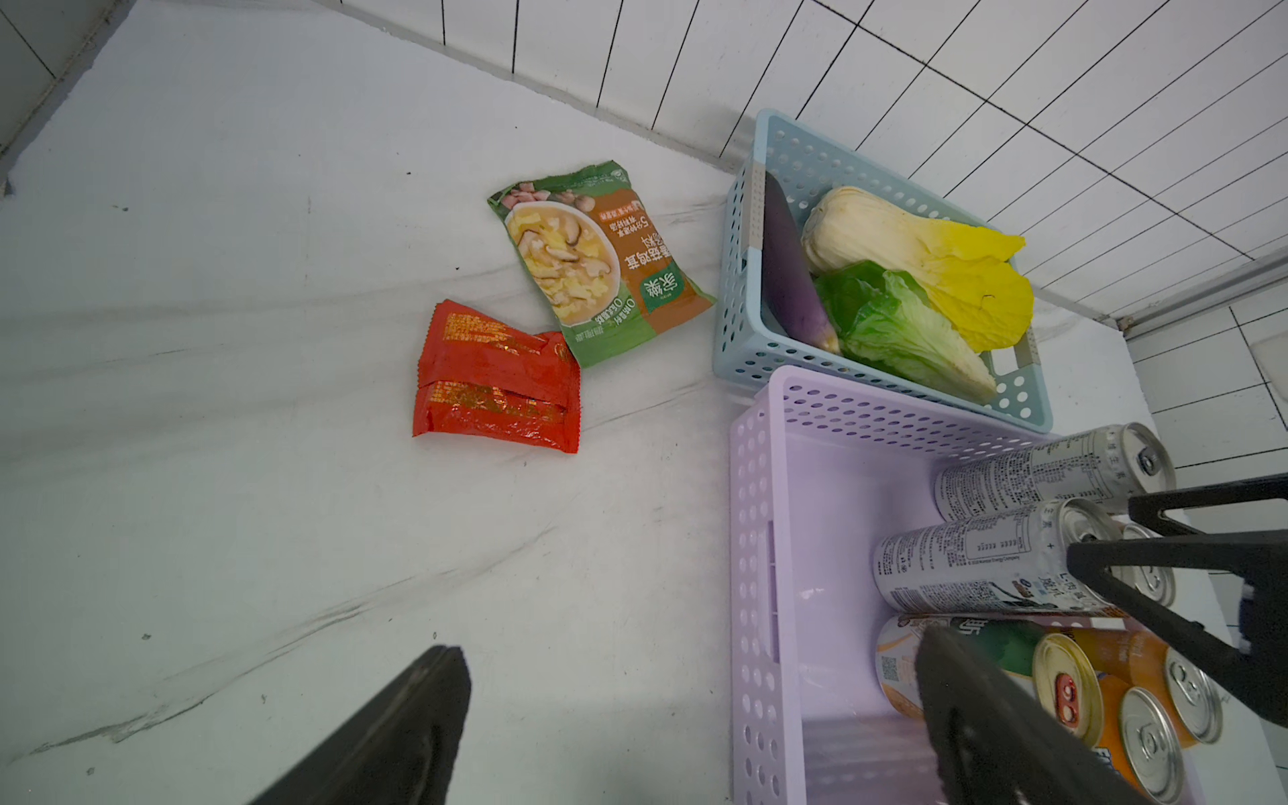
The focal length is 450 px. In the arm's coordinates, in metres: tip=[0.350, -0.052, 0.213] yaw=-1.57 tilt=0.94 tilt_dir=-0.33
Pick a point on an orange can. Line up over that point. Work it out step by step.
Orange can: at (1134, 655)
Going straight down, the gripper lands at: (525, 625)
Error right in the image ~ 0.362 m
Error up in the image ~ -0.020 m
Image right, in the arm's axes = (cos(yaw), sin(yaw)) = (cos(-1.57), sin(-1.57)) = (0.001, -1.000)
Image up, in the arm's axes = (-sin(yaw), cos(yaw)) = (1.000, 0.001)
Move = error right * image right + error up * image up = 0.362 * (0.001, -1.000) + (-0.020) * (1.000, 0.001) = (-0.020, -0.362) m
Target = tip + move = (0.350, -0.052) + (-0.020, -0.362) = (0.330, -0.414) m
Length of the move = sqrt((-0.020)**2 + (-0.362)**2) = 0.363 m
Lined up before the move (within 0.02 m)? 0.363 >= 0.02, so no
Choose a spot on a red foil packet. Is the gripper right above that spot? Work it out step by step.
Red foil packet: at (498, 384)
Going straight down, the gripper lands at: (525, 625)
Error right in the image ~ -0.033 m
Error up in the image ~ 0.128 m
Image right, in the arm's axes = (cos(yaw), sin(yaw)) = (cos(-1.57), sin(-1.57)) = (0.001, -1.000)
Image up, in the arm's axes = (-sin(yaw), cos(yaw)) = (1.000, 0.001)
Move = error right * image right + error up * image up = -0.033 * (0.001, -1.000) + 0.128 * (1.000, 0.001) = (0.128, 0.033) m
Target = tip + move = (0.350, -0.052) + (0.128, 0.033) = (0.478, -0.019) m
Length of the move = sqrt(0.128**2 + 0.033**2) = 0.132 m
Lined up (within 0.02 m)? 0.132 >= 0.02, so no
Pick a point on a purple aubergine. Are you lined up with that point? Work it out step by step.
Purple aubergine: at (789, 292)
Going straight down, the gripper lands at: (525, 625)
Error right in the image ~ 0.168 m
Error up in the image ~ 0.221 m
Image right, in the arm's axes = (cos(yaw), sin(yaw)) = (cos(-1.57), sin(-1.57)) = (0.001, -1.000)
Image up, in the arm's axes = (-sin(yaw), cos(yaw)) = (1.000, 0.001)
Move = error right * image right + error up * image up = 0.168 * (0.001, -1.000) + 0.221 * (1.000, 0.001) = (0.221, -0.168) m
Target = tip + move = (0.350, -0.052) + (0.221, -0.168) = (0.571, -0.220) m
Length of the move = sqrt(0.221**2 + (-0.168)**2) = 0.278 m
Lined up (within 0.02 m)? 0.278 >= 0.02, so no
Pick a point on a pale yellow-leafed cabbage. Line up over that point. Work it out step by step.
Pale yellow-leafed cabbage: at (954, 255)
Going straight down, the gripper lands at: (525, 625)
Error right in the image ~ 0.317 m
Error up in the image ~ 0.269 m
Image right, in the arm's axes = (cos(yaw), sin(yaw)) = (cos(-1.57), sin(-1.57)) = (0.001, -1.000)
Image up, in the arm's axes = (-sin(yaw), cos(yaw)) = (1.000, 0.001)
Move = error right * image right + error up * image up = 0.317 * (0.001, -1.000) + 0.269 * (1.000, 0.001) = (0.269, -0.317) m
Target = tip + move = (0.350, -0.052) + (0.269, -0.317) = (0.619, -0.369) m
Length of the move = sqrt(0.269**2 + (-0.317)**2) = 0.416 m
Lined up before the move (within 0.02 m)? 0.416 >= 0.02, so no
